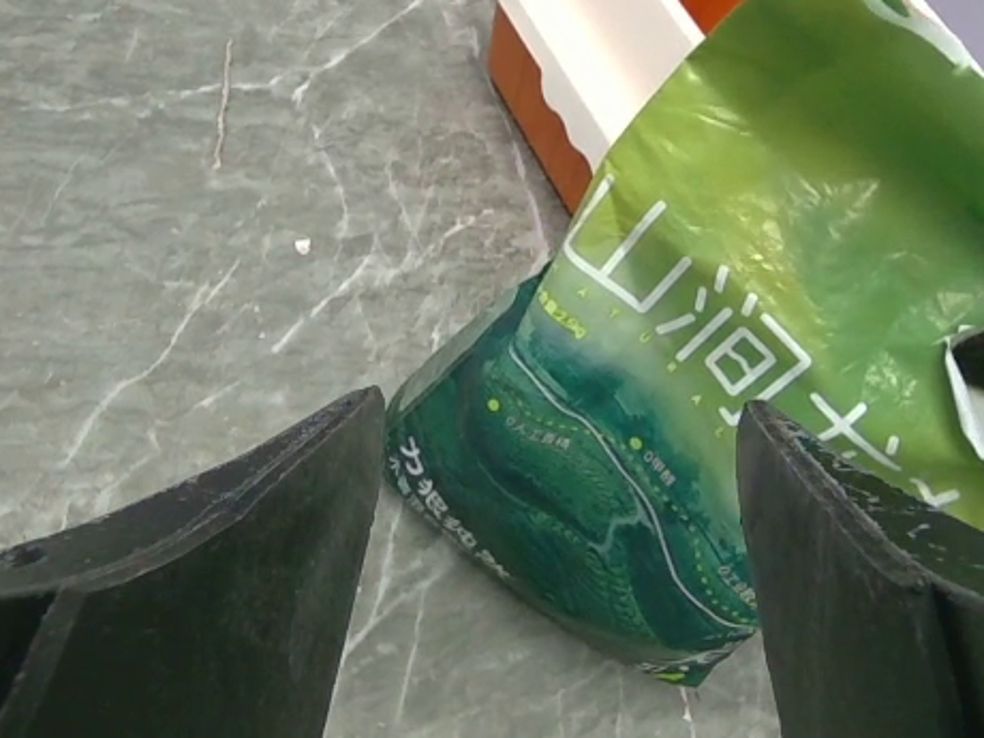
(1) distance camera the crinkly green plastic bag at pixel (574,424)
Report lengths in millimetres. Answer in JSON.
Solution: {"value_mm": 296}
